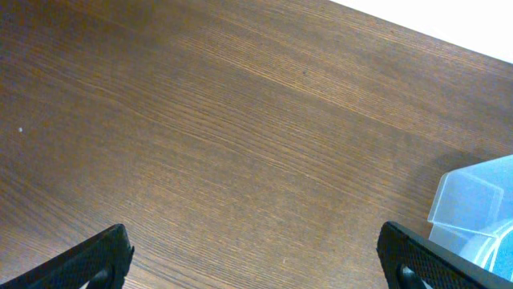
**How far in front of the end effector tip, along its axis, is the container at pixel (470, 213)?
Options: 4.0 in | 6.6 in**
6.6 in

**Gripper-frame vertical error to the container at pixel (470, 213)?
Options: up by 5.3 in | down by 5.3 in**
down by 5.3 in

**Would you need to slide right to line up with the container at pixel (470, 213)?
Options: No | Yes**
Yes

